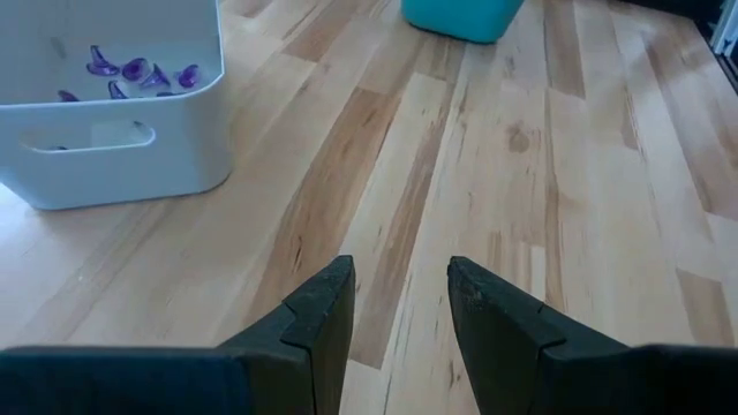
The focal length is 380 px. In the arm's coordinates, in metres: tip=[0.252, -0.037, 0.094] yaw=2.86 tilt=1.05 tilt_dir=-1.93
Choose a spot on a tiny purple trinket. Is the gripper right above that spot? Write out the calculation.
Tiny purple trinket: pixel (188, 78)
Spot straight below the gripper: (362, 381)
Offset right in the image ≈ -0.153 m
Offset up in the image ≈ 0.226 m
Image right, in the arm's axes = (cos(yaw), sin(yaw)) = (cos(2.86), sin(2.86)) = (-0.961, 0.278)
Image up, in the arm's axes = (-sin(yaw), cos(yaw)) = (-0.278, -0.961)
Move = offset right · image right + offset up · image up = -0.153 · (-0.961, 0.278) + 0.226 · (-0.278, -0.961) = (0.084, -0.260) m
New position = tip + move = (0.252, -0.037) + (0.084, -0.260) = (0.336, -0.297) m
Distance to move = √(0.084² + (-0.260)²) = 0.273 m
Lined up (within 0.02 m)? 0.273 ≥ 0.02, so no
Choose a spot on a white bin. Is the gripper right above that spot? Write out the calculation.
White bin: pixel (98, 150)
Spot straight below the gripper: (362, 381)
Offset right in the image ≈ -0.152 m
Offset up in the image ≈ 0.098 m
Image right, in the arm's axes = (cos(yaw), sin(yaw)) = (cos(2.86), sin(2.86)) = (-0.961, 0.278)
Image up, in the arm's axes = (-sin(yaw), cos(yaw)) = (-0.278, -0.961)
Move = offset right · image right + offset up · image up = -0.152 · (-0.961, 0.278) + 0.098 · (-0.278, -0.961) = (0.119, -0.136) m
New position = tip + move = (0.252, -0.037) + (0.119, -0.136) = (0.371, -0.173) m
Distance to move = √(0.119² + (-0.136)²) = 0.181 m
Lined up (within 0.02 m)? 0.181 ≥ 0.02, so no
